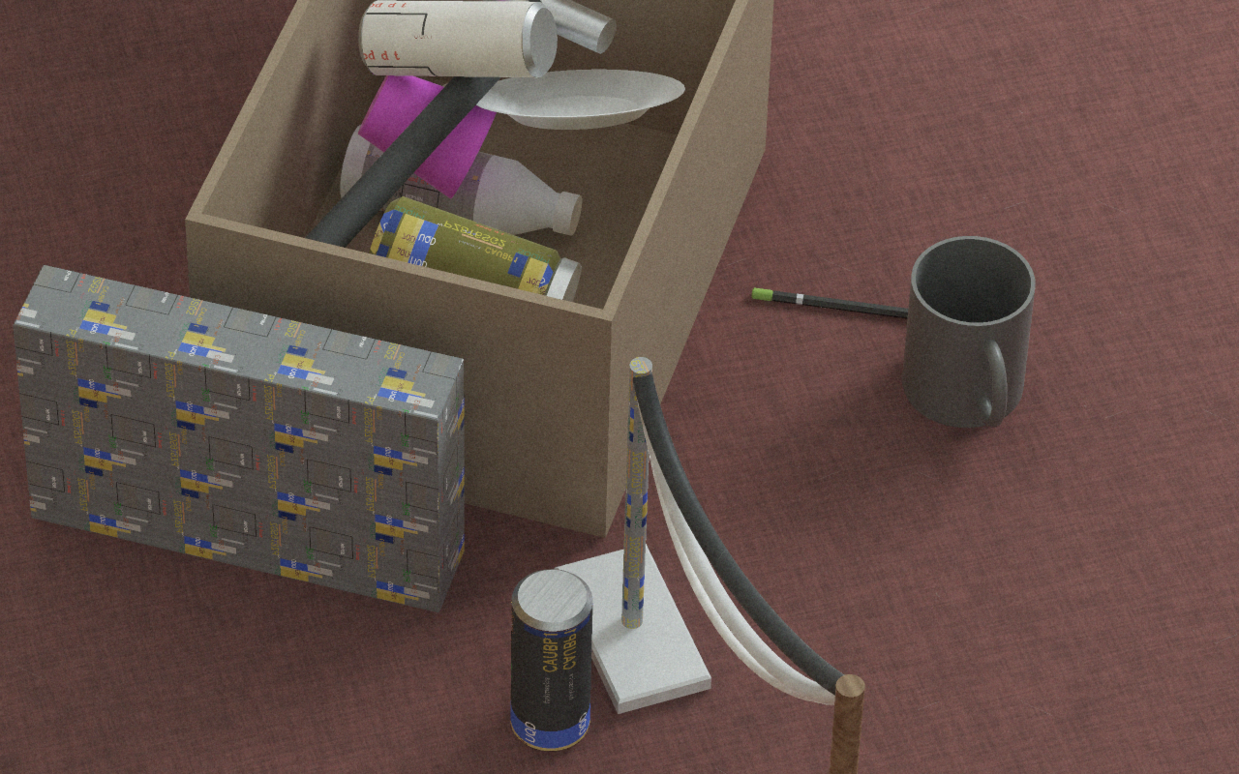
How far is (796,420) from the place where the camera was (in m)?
3.697

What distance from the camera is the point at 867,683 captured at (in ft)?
11.604

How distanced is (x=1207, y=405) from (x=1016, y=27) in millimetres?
403

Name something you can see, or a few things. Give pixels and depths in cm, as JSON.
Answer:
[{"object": "plate", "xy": [581, 98], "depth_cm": 376.7}, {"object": "can", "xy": [458, 39], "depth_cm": 365.3}]

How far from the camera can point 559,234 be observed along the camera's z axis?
12.504 feet

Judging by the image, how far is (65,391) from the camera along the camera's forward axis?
351.0 centimetres

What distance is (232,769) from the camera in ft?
11.404

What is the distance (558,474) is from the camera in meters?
3.586

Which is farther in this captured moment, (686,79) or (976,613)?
(686,79)

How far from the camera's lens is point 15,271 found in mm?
3779

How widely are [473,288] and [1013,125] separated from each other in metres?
0.593

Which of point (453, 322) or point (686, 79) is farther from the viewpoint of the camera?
point (686, 79)

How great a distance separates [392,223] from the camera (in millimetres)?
3577

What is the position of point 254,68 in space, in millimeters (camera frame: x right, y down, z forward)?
(-274, -240, 3926)

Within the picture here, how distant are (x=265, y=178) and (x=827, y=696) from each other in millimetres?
732

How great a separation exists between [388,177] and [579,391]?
9.06 inches

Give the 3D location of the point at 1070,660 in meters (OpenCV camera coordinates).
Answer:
(0.306, 0.186, 3.554)
